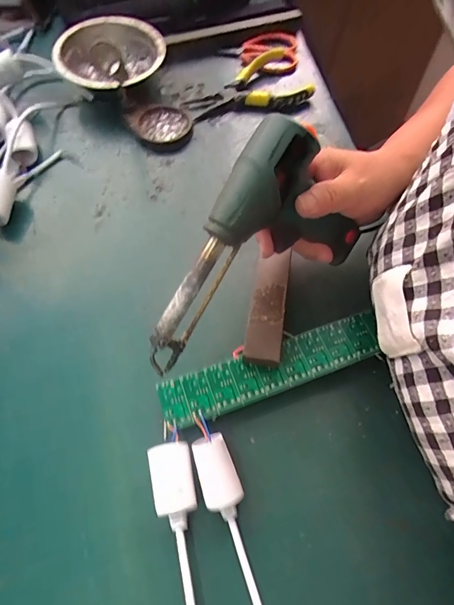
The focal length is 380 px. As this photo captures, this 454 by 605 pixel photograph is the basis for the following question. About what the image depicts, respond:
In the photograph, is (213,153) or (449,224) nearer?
(449,224)

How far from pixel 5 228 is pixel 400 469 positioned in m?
0.432

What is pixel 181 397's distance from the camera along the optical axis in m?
0.304

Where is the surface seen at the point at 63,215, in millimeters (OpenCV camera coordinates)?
(-175, -93, 410)

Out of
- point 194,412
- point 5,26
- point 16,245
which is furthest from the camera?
point 5,26

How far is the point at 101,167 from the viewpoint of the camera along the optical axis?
16.77 inches

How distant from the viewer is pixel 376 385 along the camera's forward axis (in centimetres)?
32.0

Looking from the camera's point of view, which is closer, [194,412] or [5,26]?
[194,412]

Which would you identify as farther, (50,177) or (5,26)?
(5,26)

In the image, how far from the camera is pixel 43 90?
1.561 feet

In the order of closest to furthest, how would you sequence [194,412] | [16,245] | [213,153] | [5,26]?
[194,412]
[16,245]
[213,153]
[5,26]

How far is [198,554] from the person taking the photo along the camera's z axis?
0.922 ft

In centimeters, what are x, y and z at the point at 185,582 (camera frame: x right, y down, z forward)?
(-2.9, 19.7, 26.8)

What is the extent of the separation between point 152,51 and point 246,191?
0.334 metres

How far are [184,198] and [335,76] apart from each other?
613 mm

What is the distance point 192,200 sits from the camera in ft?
1.371

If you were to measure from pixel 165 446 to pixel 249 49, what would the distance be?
0.488 m

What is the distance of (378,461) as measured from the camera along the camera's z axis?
295 mm

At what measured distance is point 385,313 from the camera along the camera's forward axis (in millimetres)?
258

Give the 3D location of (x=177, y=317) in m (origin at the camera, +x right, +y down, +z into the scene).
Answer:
(-0.034, 0.010, 0.258)

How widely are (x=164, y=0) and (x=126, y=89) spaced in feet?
0.580

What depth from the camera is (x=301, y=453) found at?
0.301 m

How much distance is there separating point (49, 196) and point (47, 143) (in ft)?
0.291
